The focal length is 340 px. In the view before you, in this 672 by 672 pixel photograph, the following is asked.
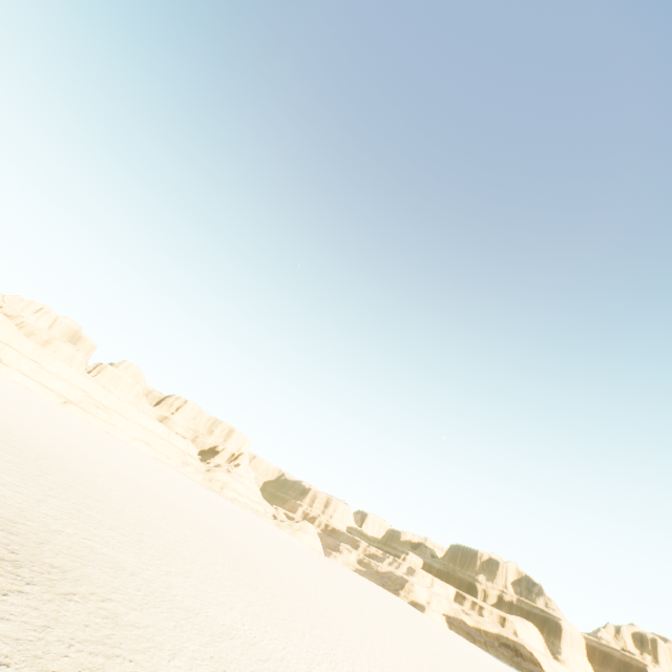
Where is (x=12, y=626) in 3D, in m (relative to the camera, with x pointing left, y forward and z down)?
(4.92, 5.10, 4.41)

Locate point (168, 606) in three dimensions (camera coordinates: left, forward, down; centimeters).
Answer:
(436, 875, 704)

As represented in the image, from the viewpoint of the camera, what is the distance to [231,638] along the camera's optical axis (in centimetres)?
896

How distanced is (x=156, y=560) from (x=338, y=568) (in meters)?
71.4

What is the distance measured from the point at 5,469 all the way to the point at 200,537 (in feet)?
37.8

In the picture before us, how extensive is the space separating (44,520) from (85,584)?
3569 mm

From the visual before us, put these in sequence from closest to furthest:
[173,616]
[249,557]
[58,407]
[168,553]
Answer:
[173,616]
[168,553]
[249,557]
[58,407]

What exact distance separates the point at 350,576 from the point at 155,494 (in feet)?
181

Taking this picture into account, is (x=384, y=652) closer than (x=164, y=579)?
No

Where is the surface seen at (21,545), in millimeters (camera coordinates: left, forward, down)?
(7100, 7586, 4729)

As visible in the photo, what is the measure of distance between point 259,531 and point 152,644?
5002 centimetres

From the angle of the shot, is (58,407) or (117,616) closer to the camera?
(117,616)

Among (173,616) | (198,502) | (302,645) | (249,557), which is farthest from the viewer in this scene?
(198,502)

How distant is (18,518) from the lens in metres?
8.86

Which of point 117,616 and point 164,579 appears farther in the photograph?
point 164,579

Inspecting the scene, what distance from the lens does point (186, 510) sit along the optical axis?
28.0 m

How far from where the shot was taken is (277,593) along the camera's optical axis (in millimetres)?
17156

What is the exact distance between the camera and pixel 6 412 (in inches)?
1009

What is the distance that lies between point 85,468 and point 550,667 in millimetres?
95660

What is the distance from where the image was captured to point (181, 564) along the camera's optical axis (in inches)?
507

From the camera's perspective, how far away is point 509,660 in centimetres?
6575

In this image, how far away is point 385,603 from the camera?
52.4 m

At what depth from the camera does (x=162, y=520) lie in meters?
18.9
